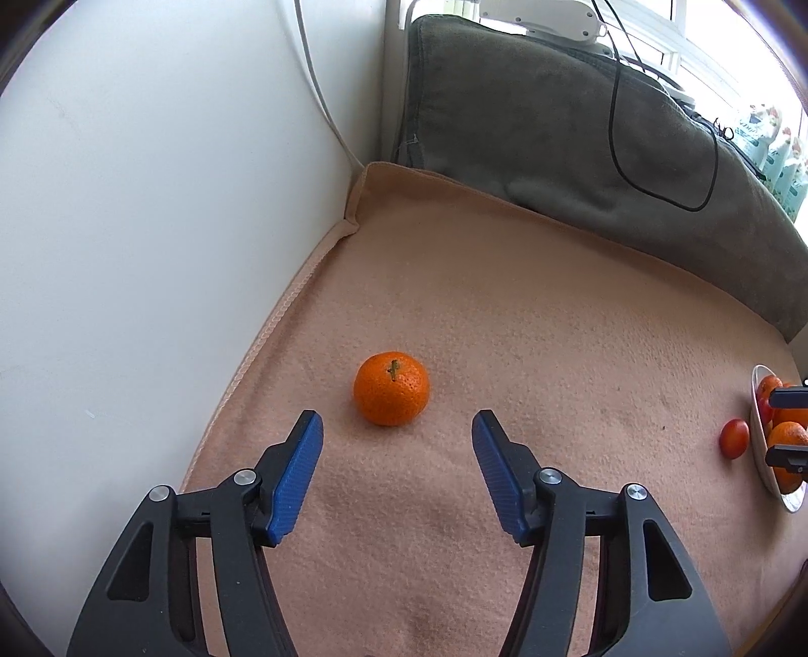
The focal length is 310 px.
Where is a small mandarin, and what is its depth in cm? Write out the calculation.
Location: (392, 387)
Edges: (351, 389), (430, 389)
Apparent size = 430 - 351 = 79 px
True size ≈ 3.8 cm
Distance from the camera = focal length · true size / apparent size = 310 · 3.8 / 79 = 14.9 cm
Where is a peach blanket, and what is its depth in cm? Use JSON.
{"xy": [504, 324], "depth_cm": 20.0}
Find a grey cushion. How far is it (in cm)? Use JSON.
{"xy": [581, 151], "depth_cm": 22.0}
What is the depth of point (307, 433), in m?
0.10
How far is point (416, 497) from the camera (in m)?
0.13
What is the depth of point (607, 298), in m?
0.23
